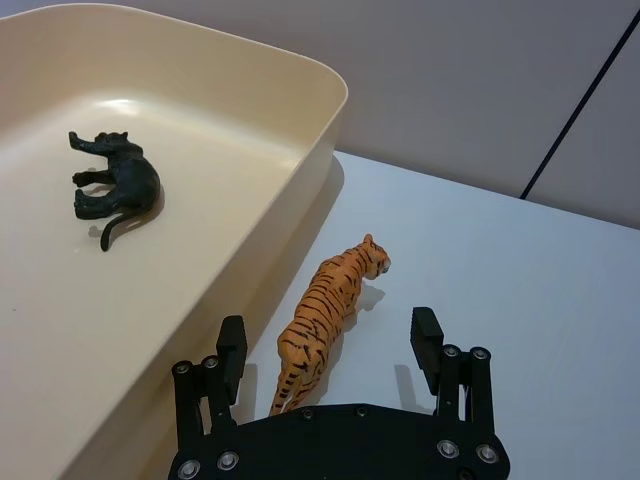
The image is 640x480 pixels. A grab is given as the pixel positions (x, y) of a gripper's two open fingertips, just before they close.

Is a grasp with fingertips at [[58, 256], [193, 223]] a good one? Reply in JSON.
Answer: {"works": false, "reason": "slips"}

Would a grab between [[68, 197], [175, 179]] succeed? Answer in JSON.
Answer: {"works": true}

